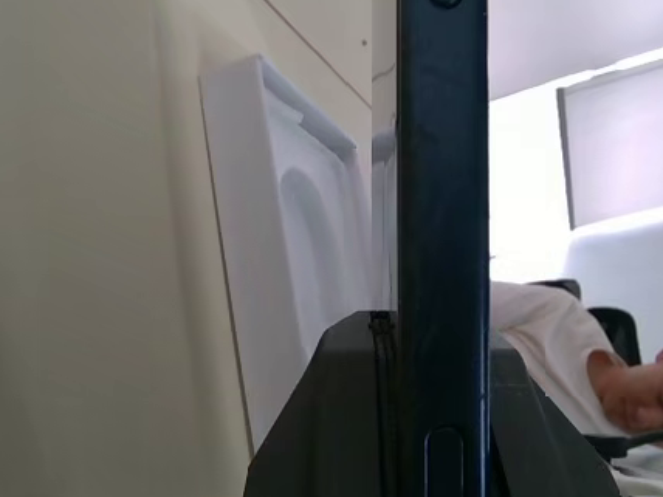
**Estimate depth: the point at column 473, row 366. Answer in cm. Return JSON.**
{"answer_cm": 6.1}

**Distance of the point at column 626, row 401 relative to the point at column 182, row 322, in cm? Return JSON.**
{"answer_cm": 88.7}

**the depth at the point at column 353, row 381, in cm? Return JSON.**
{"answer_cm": 7.2}

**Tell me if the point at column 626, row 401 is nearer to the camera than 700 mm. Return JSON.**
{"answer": false}

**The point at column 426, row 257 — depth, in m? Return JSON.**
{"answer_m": 0.061}

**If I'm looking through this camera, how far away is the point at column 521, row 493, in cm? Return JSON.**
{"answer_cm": 5.9}

